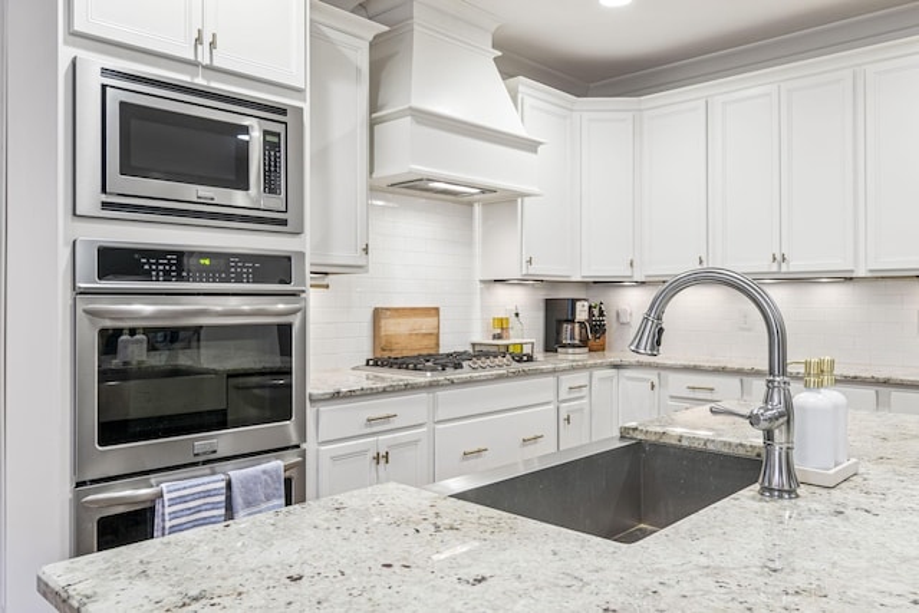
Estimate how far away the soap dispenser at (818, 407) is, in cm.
128.1
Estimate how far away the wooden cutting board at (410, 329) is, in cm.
393.8
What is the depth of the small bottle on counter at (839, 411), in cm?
129.7
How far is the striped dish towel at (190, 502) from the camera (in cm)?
217.8
